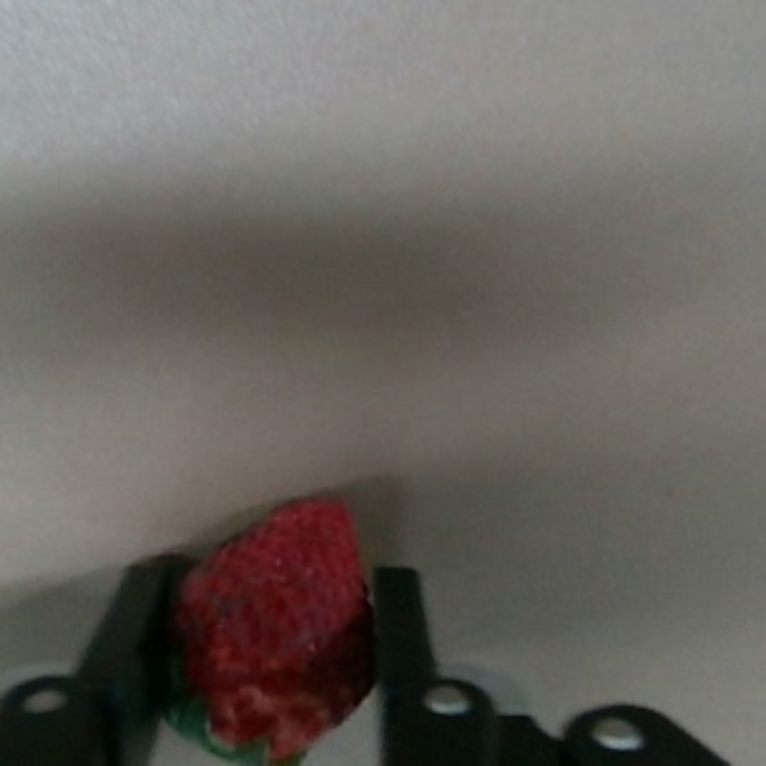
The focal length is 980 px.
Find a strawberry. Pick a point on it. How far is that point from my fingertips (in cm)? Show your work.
Where the fingertips would meet: at (268, 625), depth ≈ 16.4 cm
Strawberry: at (275, 611), depth ≈ 13.6 cm
Ahead = object depth - fingertip depth = 13.6 - 16.4 = -2.8 cm
Right of the fingertips ≈ 0.3 cm
Down from the fingertips ≈ -1.3 cm
Straight-line distance = √(ahead² + right² + down²) = √((-2.8)² + 0.3² + (-1.3)²) = 3.1 cm
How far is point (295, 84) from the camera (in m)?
0.143
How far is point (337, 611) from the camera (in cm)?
13.9
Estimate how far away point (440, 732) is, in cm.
11.1
